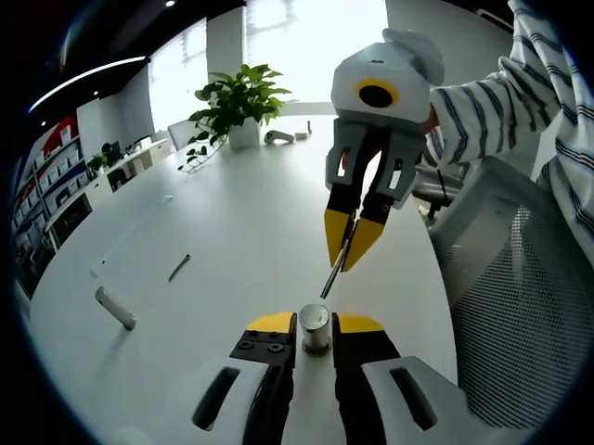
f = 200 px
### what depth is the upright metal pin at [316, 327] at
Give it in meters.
Its depth is about 0.110 m.

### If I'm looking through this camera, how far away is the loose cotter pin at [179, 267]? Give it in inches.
I'd estimate 9.1 in.

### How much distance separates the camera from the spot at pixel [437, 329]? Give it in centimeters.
15.1 cm.

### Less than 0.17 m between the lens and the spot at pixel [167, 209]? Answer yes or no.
no

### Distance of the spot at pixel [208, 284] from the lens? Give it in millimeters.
Maybe 213 mm.

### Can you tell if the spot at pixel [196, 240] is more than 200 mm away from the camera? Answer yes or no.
yes

